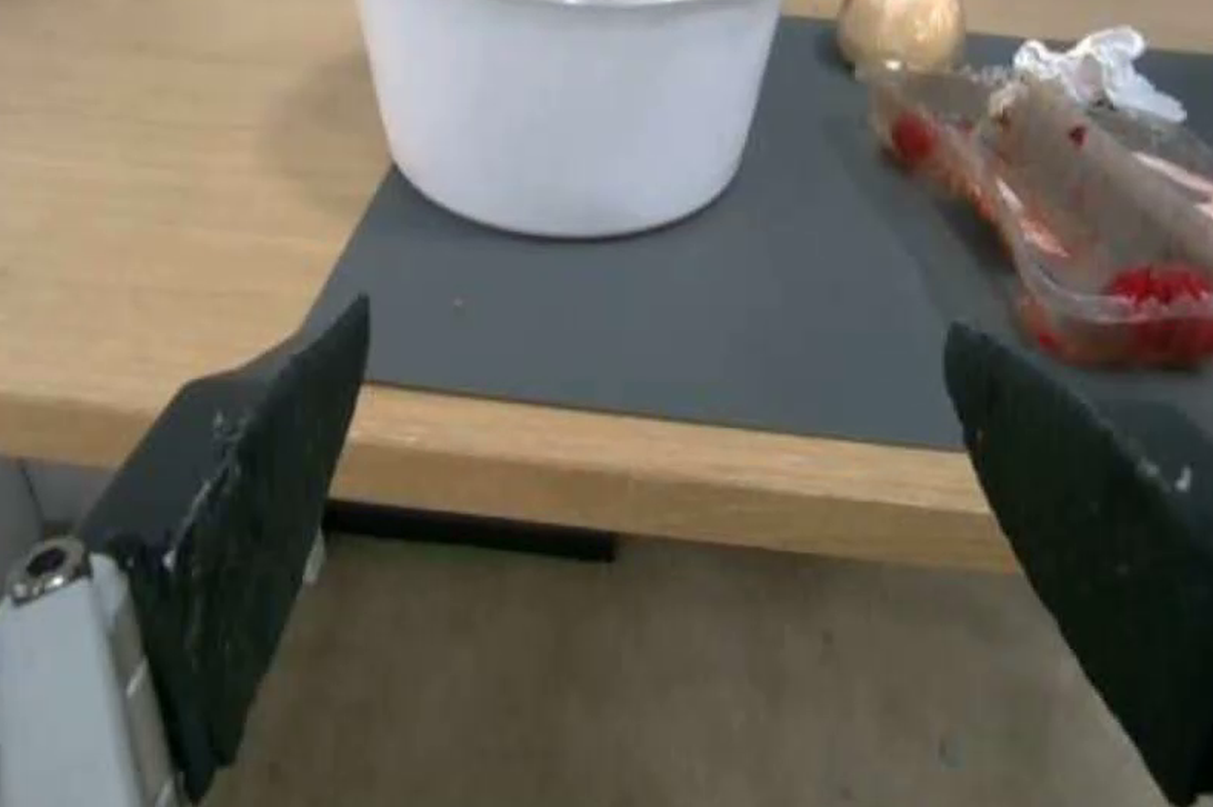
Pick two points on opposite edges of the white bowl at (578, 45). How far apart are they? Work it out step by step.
Real size ≈ 17.7 cm
Endpoints: (367, 45), (770, 45)
Size in pixels = 770 - 367 = 403 px
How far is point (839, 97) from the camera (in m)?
0.472
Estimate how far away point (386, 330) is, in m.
0.295
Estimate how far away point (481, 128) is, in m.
0.310
